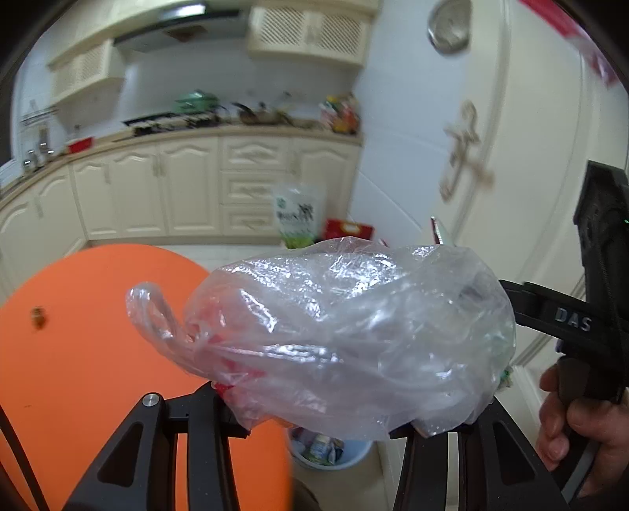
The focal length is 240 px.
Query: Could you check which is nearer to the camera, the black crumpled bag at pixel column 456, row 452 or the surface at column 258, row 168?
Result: I don't see any black crumpled bag in this image.
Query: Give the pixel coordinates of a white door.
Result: column 511, row 157
